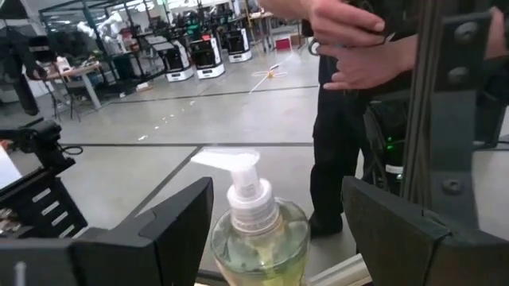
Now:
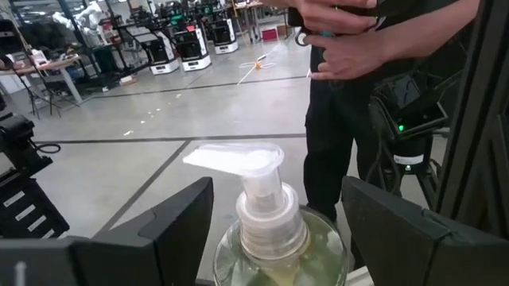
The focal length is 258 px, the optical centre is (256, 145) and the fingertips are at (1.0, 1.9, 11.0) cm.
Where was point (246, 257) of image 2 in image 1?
[235, 233]
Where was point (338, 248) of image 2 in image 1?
[302, 228]
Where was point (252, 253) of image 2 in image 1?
[239, 228]
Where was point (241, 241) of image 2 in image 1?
[231, 222]
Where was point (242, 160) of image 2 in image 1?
[233, 159]
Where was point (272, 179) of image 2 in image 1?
[251, 173]
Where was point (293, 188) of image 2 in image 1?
[269, 182]
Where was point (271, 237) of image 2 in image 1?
[251, 215]
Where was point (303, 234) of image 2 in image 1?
[275, 215]
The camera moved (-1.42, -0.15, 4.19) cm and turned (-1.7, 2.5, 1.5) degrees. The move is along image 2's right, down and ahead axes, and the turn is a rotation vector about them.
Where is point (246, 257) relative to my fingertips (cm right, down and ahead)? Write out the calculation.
In image 1: (235, 233)
Lens distortion: small
Without the rotation = (235, 233) rotated by (1.7, -2.5, -1.5) degrees = (226, 226)
Parallax in y = 226 - 257 = -31 px
Pixels from centre = 226 - 145 = 81 px
Depth = (focal length · move down - pixels from centre · move ahead) / parallax = (258 · (-0.15) - 81 · 4.19) / (-31) = (-38.7 - 339.39) / (-31) = -378.09 / (-31) = 12.2 cm
Right of the camera = (x - centre x) · depth / focal length = (246 - 256) · 12.2 / 258 = -0.5 cm
Down from the camera = (y - centre y) · depth / focal length = (257 - 145) · 12.2 / 258 = 5.3 cm
Offset = (right, down, depth) - fingertips = (-0.5, 5.3, 12.2) - (1.0, 1.9, 11.0) = (-1.5, 3.4, 1.2) cm
Is that point where the fingertips would close? no
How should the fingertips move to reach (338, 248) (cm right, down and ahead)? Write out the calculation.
In image 1: (302, 228)
Lens distortion: small
Without the rotation = (302, 228) rotated by (1.7, -2.5, -1.5) degrees = (292, 218)
Parallax in x = 292 - 338 = -46 px
Pixels from centre = 292 - 256 = 36 px
Depth = (focal length · move right - pixels from centre · move ahead) / parallax = (258 · (-1.42) - 36 · 4.19) / (-46) = (-366.36 - 150.84) / (-46) = -517.2 / (-46) = 11.2 cm
Right of the camera = (x - centre x) · depth / focal length = (338 - 256) · 11.2 / 258 = 3.6 cm
Down from the camera = (y - centre y) · depth / focal length = (248 - 145) · 11.2 / 258 = 4.5 cm
Offset = (right, down, depth) - fingertips = (3.6, 4.5, 11.2) - (1.0, 1.9, 11.0) = (2.6, 2.6, 0.2) cm
Is that point where the fingertips would close? no
